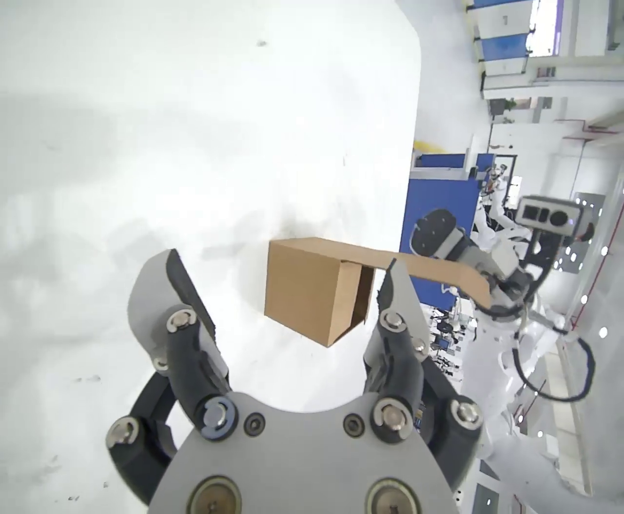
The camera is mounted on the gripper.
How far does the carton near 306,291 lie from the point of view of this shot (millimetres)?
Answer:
210 mm.
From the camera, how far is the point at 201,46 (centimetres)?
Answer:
14.1 cm.
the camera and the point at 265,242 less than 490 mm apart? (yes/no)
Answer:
Yes.
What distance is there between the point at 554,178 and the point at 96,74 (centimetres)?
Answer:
824.8 cm.
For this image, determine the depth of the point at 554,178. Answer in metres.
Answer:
5.192 m.
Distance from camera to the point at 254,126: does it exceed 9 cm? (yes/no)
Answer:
Yes.
